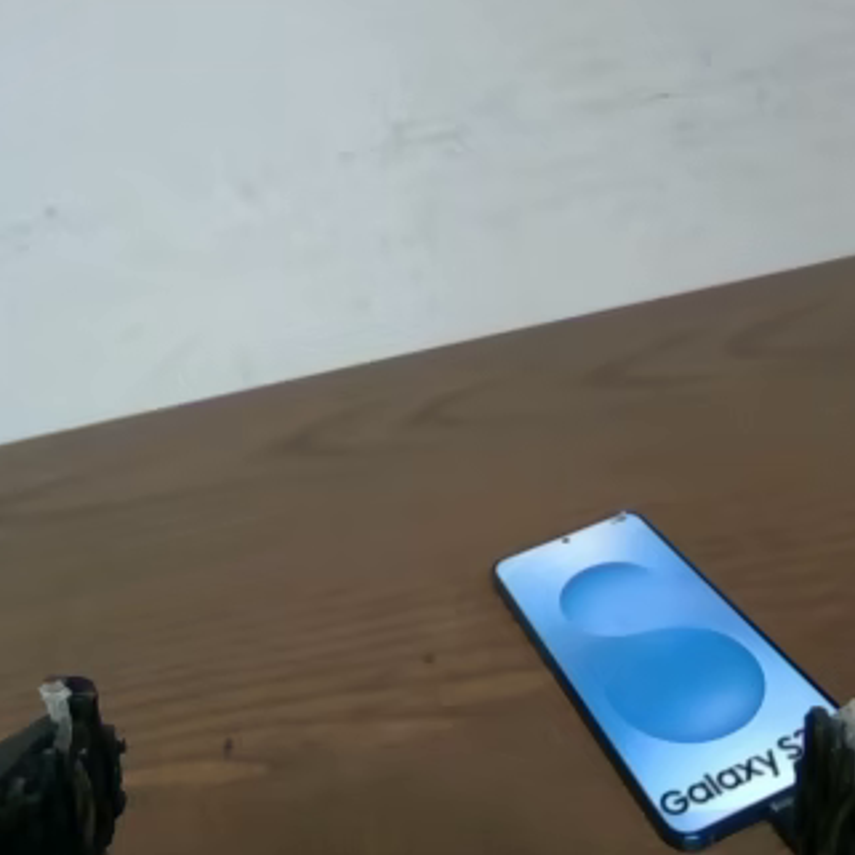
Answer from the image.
Q: How far apart are the fingertips and the phone @ [696, 699]? Round it.
A: ~9 in
